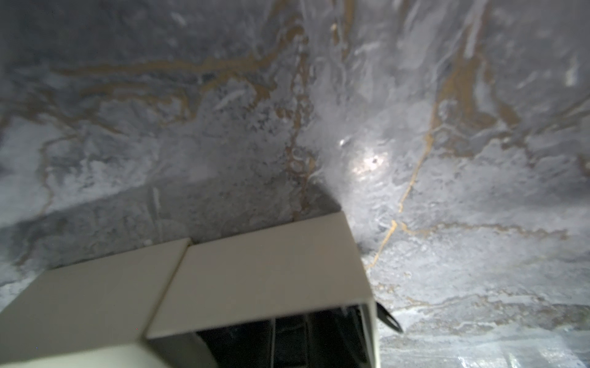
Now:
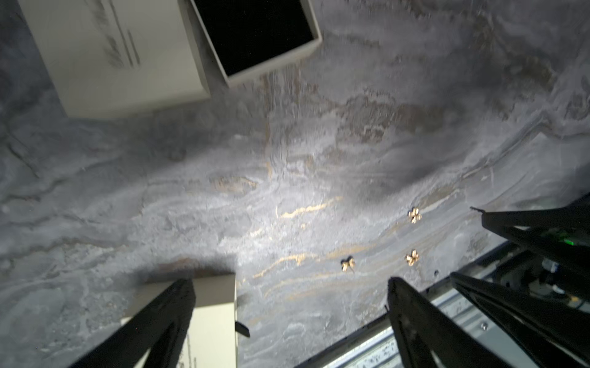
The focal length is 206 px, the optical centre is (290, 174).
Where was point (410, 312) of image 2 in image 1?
on the gripper
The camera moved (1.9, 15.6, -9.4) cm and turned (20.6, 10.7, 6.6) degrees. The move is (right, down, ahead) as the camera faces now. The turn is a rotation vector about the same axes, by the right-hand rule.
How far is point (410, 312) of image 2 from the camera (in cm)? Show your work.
Match in image 1: it moves with the camera, so can't triangulate
Depth ~ 8.0 cm
